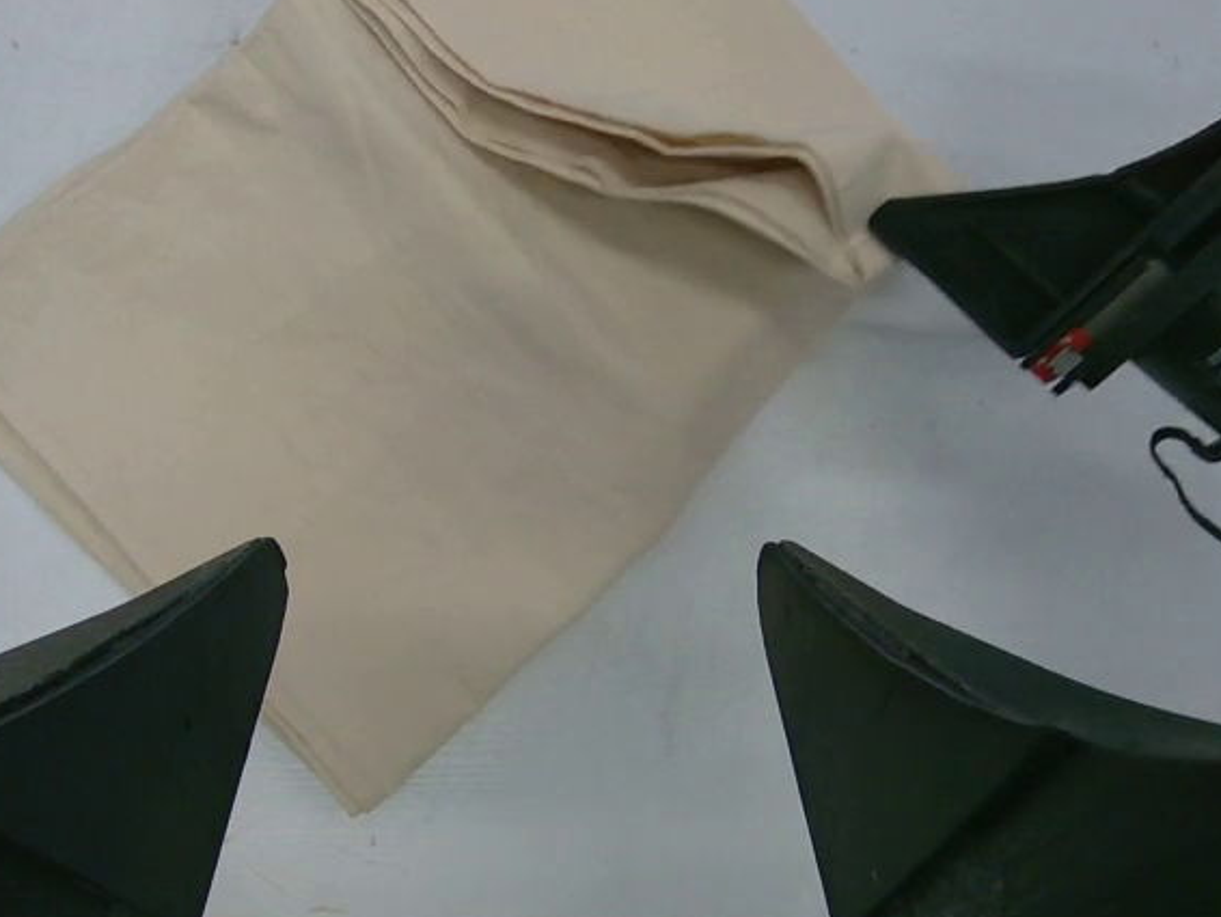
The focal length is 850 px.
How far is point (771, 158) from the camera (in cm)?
33.5
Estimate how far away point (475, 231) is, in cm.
41.9
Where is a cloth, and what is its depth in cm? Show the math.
Pixel: (419, 352)
Edge pixels: (227, 57), (670, 523)
Span in the image = sqrt((670 - 227)^2 + (523 - 57)^2) = 643 px
True span: about 31.1 cm
Distance from the camera = focal length * true span / span in the image = 850 * 31.1 / 643 = 41.1 cm
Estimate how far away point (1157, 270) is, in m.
0.264
